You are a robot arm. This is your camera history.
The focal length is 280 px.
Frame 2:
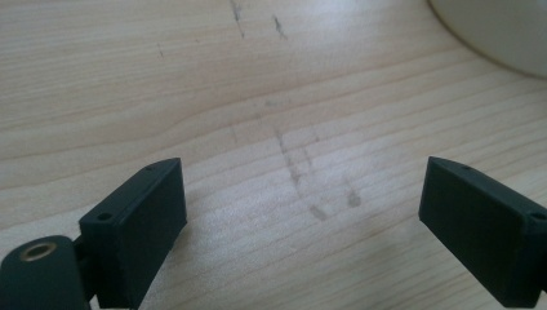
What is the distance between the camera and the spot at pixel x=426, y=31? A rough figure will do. 17 centimetres
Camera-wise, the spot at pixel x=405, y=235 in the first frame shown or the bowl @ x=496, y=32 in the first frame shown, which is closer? the spot at pixel x=405, y=235 in the first frame shown
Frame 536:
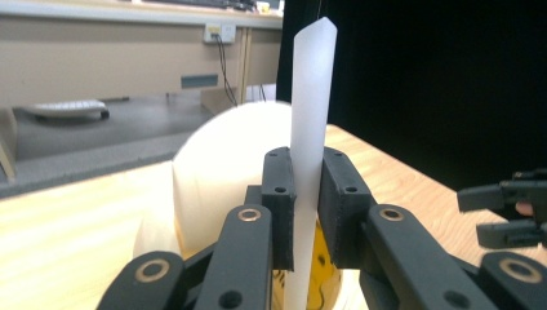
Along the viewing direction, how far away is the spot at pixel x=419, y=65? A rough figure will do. 116 centimetres
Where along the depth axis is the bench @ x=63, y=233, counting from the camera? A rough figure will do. 33 centimetres
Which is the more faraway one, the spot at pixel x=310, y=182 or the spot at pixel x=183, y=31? the spot at pixel x=183, y=31
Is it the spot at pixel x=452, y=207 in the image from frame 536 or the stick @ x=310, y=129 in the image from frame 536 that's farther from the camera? the spot at pixel x=452, y=207 in the image from frame 536
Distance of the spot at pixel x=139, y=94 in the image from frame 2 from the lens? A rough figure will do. 13 centimetres
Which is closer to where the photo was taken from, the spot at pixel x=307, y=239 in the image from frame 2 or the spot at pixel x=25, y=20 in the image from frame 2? the spot at pixel x=307, y=239 in the image from frame 2
